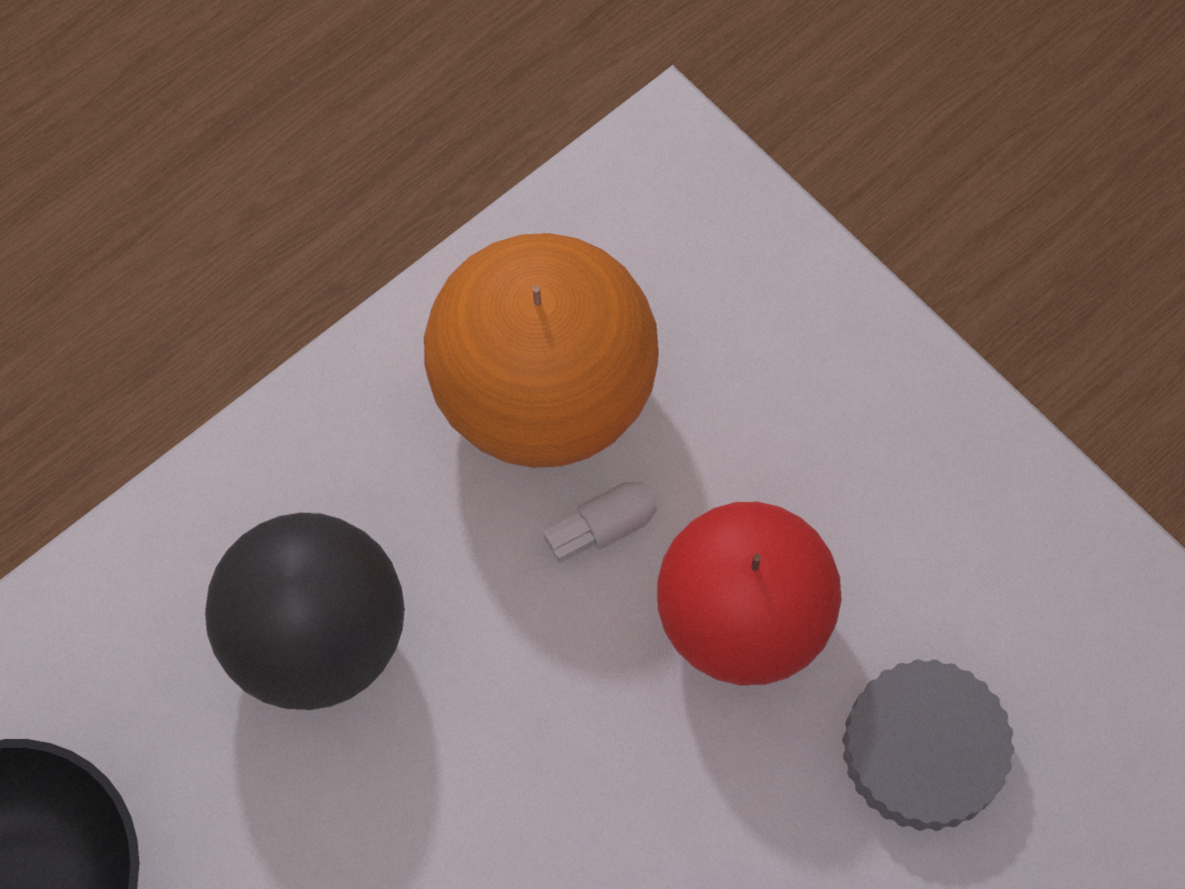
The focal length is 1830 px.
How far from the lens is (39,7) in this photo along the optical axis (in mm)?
1639

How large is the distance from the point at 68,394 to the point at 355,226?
27.5 cm

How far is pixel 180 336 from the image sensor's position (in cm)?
151.7

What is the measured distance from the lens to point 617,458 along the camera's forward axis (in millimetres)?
676

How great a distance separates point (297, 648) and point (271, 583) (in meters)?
0.023

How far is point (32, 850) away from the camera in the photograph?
2.034ft

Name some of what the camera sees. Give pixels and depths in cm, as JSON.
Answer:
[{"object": "cap", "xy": [927, 745], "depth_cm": 62.0}]

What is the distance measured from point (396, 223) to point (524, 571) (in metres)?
0.936

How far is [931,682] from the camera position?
0.629m

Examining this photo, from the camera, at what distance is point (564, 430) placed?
0.621m

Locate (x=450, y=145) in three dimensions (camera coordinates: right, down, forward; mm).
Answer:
(-123, -259, 1583)

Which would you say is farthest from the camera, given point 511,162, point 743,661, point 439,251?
point 511,162

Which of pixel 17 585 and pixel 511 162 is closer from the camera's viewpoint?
pixel 17 585

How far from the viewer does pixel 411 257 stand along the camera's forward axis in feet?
5.061

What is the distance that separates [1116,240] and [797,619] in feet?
3.419

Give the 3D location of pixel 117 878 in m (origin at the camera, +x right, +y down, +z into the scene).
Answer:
(-0.158, 0.144, 0.607)

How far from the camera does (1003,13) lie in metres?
1.629

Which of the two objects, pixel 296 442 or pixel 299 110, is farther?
pixel 299 110
